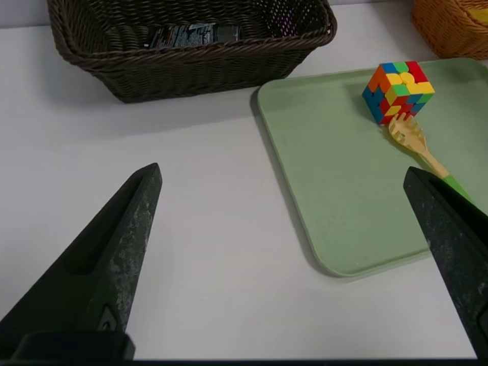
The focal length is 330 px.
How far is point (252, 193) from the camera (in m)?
0.365
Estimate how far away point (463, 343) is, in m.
0.317
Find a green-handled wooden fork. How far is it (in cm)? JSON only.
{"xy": [404, 130], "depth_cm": 42.6}
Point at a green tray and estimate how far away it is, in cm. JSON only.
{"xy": [343, 161], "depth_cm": 39.9}
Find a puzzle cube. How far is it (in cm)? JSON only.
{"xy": [397, 92], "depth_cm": 39.0}
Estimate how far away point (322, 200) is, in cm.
37.1
